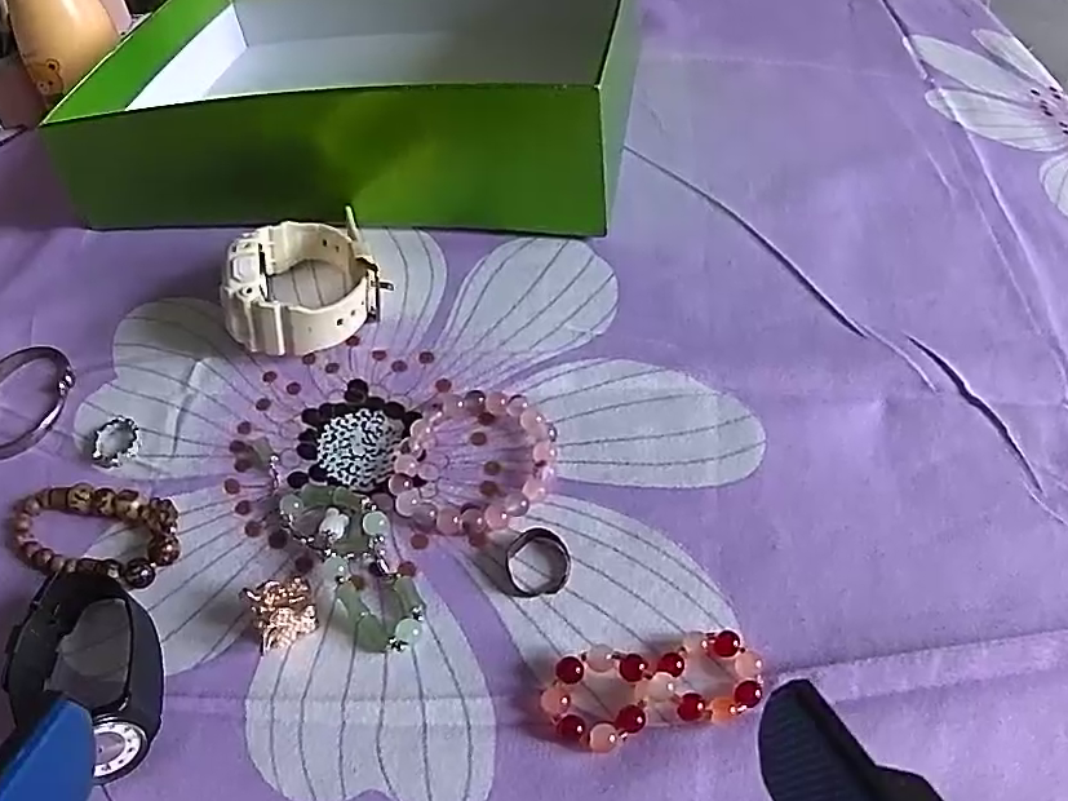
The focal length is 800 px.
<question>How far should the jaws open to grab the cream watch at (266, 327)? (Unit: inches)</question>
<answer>Roughly 2.5 inches.</answer>
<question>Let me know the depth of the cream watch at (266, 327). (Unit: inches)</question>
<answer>Roughly 11.5 inches.</answer>
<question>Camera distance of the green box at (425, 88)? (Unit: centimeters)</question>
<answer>Looks like 27.8 centimeters.</answer>
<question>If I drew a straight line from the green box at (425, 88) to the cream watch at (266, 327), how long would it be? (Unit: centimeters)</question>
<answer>Around 11.0 centimeters, point to point.</answer>
